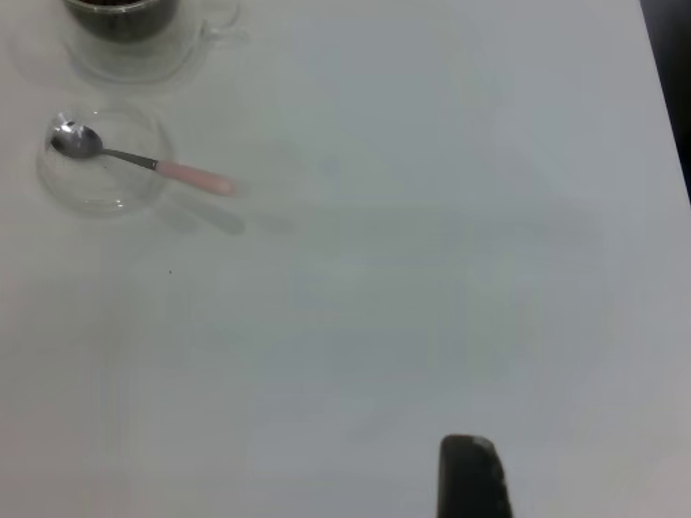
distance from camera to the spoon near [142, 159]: 21.2 inches.
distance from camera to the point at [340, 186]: 21.3 inches.
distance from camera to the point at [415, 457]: 18.2 inches.
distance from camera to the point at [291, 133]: 22.1 inches.
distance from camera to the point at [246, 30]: 23.6 inches.
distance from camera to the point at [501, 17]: 24.4 inches.
